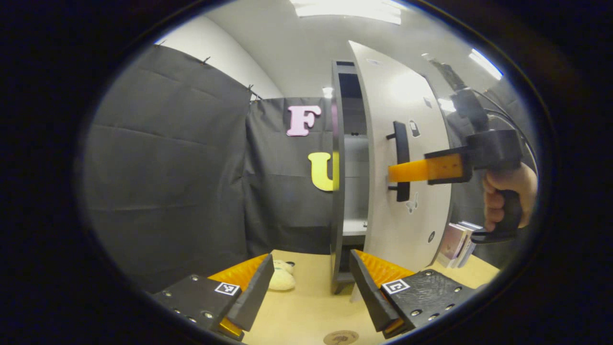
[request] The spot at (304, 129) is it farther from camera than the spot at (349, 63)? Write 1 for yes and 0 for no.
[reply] 1
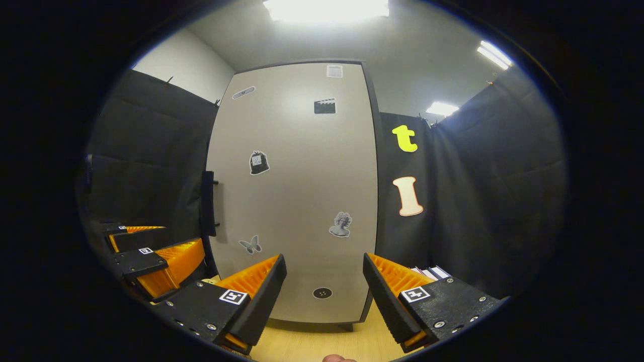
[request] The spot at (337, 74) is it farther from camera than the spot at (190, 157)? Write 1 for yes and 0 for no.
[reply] 0
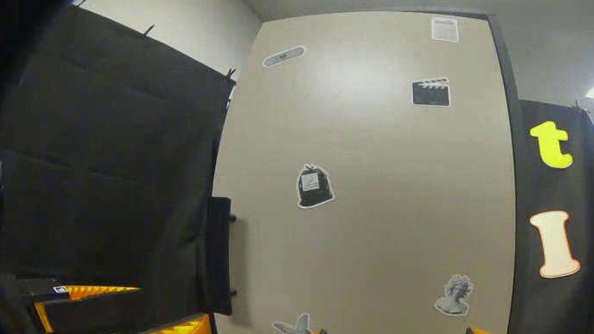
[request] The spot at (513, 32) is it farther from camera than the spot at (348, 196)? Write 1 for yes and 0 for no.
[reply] 1
